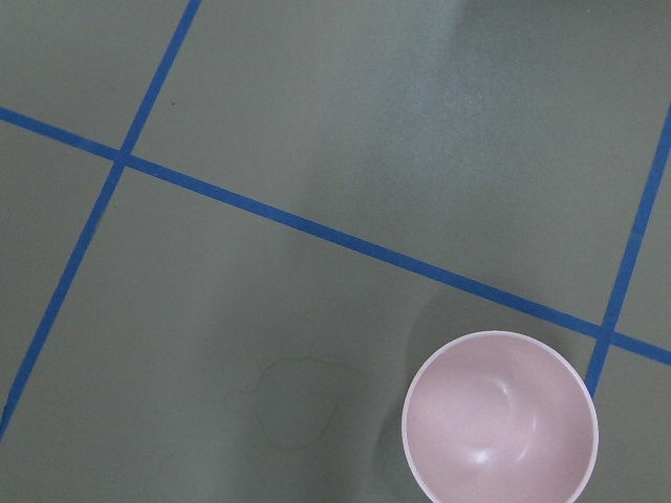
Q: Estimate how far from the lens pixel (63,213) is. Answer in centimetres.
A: 39.3
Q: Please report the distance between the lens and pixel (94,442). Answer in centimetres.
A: 36.9
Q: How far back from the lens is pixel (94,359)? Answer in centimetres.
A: 37.7
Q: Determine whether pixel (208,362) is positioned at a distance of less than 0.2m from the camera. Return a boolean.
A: False
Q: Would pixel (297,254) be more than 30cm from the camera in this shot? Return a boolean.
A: True
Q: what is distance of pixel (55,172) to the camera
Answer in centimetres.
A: 39.8
